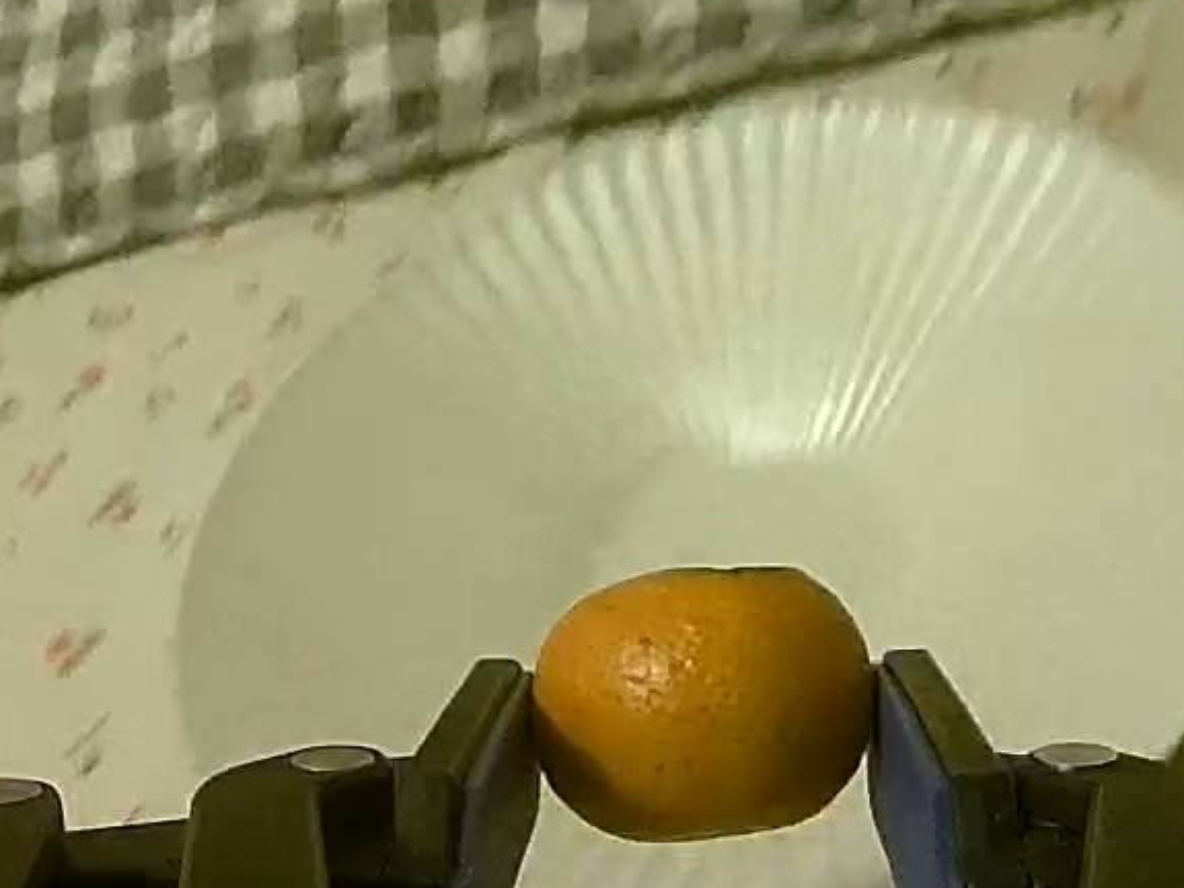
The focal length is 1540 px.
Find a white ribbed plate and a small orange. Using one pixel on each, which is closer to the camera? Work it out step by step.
White ribbed plate: at (938, 362), depth: about 31.2 cm
Small orange: at (699, 706), depth: about 12.6 cm
Compare the depths: 12.6 < 31.2
Closer: small orange
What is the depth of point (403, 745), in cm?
27.2
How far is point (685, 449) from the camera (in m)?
0.327
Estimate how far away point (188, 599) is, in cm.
28.8
